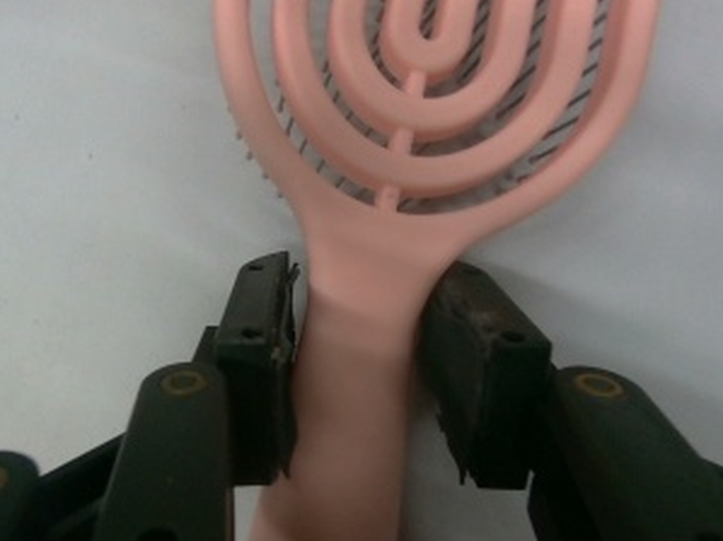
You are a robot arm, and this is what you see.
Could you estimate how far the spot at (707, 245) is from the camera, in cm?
11.3

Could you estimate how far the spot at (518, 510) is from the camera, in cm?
10.5

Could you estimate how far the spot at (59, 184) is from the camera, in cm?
12.0

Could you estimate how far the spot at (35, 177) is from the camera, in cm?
12.1

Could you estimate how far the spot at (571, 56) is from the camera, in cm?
8.3

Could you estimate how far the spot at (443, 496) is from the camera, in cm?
10.6

